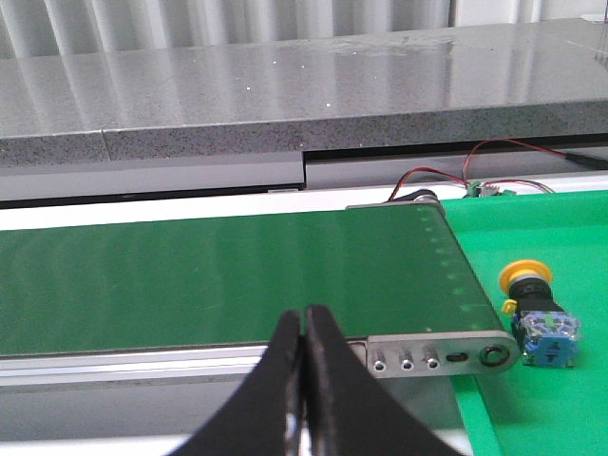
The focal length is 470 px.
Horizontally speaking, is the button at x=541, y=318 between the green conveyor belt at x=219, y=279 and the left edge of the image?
No
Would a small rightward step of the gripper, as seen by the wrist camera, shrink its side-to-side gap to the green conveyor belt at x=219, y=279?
No
